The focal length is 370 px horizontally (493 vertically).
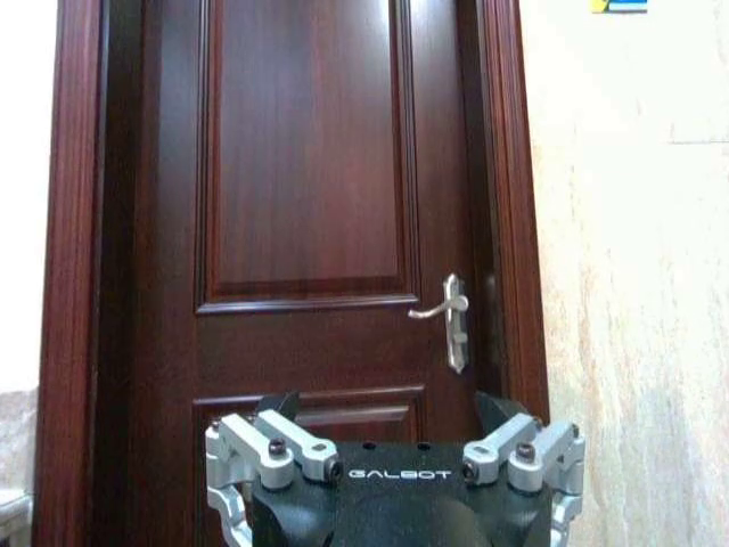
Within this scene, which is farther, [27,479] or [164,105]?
[164,105]

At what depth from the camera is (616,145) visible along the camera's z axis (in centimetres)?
65.9

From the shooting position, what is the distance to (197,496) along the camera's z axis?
67.3 centimetres

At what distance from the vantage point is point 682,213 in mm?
652

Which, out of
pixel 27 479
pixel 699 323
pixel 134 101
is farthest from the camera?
pixel 134 101

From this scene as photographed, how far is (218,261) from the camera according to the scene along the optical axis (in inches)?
28.59

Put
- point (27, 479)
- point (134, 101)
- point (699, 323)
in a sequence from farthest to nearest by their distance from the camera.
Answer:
point (134, 101), point (699, 323), point (27, 479)

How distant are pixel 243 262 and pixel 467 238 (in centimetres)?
44.5

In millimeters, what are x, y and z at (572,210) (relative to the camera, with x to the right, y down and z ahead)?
(353, -89, 646)

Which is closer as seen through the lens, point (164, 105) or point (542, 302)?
point (542, 302)

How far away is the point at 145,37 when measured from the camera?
761 millimetres

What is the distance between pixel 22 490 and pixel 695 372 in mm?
1074

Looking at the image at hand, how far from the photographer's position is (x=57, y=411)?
57.4 centimetres

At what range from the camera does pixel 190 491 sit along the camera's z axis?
678 millimetres

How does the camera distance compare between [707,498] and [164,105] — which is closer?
[707,498]

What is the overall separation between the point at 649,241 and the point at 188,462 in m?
0.878

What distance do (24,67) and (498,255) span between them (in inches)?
32.90

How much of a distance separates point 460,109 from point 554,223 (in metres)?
0.263

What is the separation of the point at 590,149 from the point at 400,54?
0.392 meters

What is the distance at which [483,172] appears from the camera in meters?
0.680

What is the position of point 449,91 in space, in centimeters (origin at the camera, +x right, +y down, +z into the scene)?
(16.6, -29.0, 77.1)

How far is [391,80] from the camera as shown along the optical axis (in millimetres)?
771

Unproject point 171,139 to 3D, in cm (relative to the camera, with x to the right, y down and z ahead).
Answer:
(-39.5, -20.8, 74.3)
